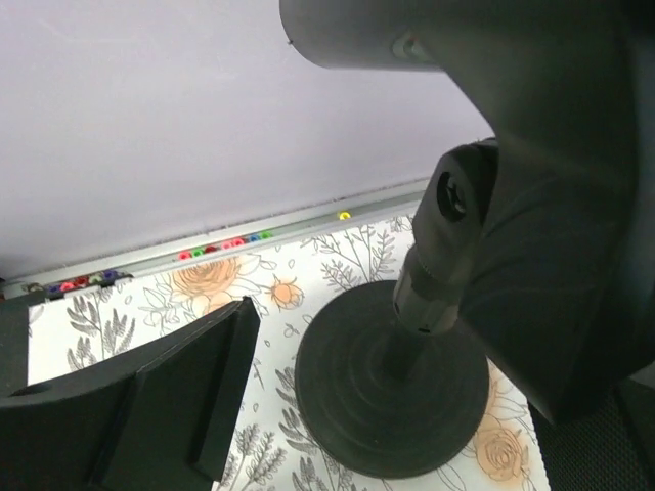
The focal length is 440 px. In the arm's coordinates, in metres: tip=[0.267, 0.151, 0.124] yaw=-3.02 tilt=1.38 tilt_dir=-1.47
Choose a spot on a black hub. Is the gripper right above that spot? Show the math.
Black hub: pixel (392, 423)
Spot straight below the gripper: (380, 305)
Error right in the image ≈ 0.016 m
Error up in the image ≈ -0.024 m
Image right, in the arm's axes = (cos(yaw), sin(yaw)) = (cos(-3.02), sin(-3.02)) = (-0.993, -0.121)
Image up, in the arm's axes = (-sin(yaw), cos(yaw)) = (0.121, -0.993)
Move = error right * image right + error up * image up = 0.016 * (-0.993, -0.121) + (-0.024) * (0.121, -0.993) = (-0.019, 0.022) m
Target = tip + move = (0.267, 0.151) + (-0.019, 0.022) = (0.248, 0.173) m
Length of the move = sqrt((-0.019)^2 + 0.022^2) = 0.029 m
Lined up (within 0.02 m)? 0.029 >= 0.02, so no
